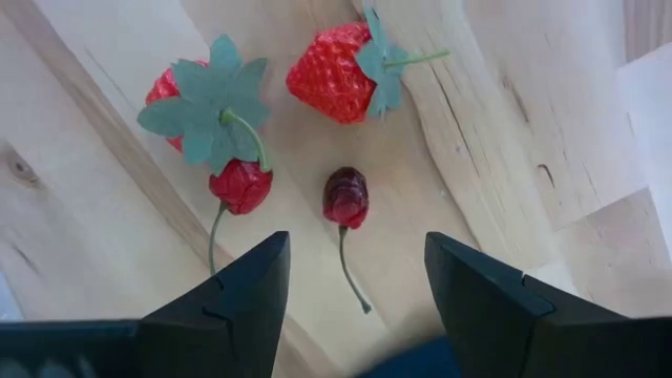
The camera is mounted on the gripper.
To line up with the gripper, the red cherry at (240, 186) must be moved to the right in this image.
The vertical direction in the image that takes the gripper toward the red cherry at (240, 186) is up.
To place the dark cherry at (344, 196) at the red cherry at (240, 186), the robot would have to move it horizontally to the left in the image.
